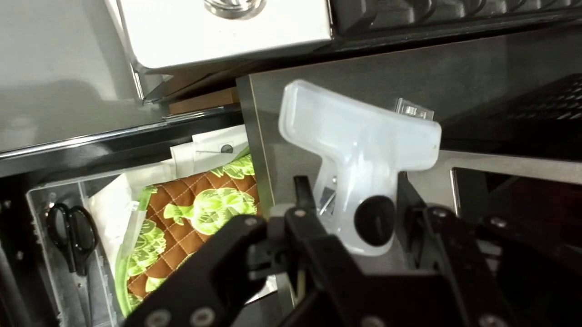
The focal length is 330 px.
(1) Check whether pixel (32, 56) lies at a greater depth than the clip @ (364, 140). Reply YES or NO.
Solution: YES
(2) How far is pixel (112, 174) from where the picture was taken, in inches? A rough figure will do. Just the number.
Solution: 14
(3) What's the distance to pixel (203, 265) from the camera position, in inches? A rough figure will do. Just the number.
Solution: 4
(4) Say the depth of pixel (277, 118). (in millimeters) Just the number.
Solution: 312
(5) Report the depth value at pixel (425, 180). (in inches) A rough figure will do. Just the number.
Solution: 14
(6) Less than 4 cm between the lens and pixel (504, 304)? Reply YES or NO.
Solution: NO
